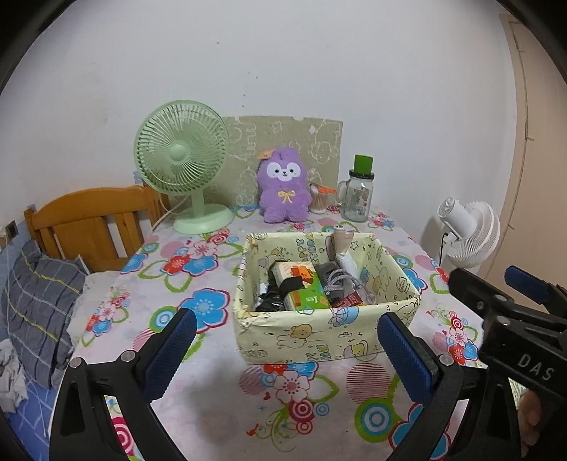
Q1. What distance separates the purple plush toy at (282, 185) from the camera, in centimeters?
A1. 55.6

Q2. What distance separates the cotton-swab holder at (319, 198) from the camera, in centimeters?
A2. 62.0

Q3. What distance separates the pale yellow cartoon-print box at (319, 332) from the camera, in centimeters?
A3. 19.7

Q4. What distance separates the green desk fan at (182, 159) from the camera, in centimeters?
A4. 38.5

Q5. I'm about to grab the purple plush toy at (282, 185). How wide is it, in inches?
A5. 5.3

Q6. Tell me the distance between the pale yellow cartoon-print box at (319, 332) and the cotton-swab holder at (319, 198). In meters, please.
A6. 0.483

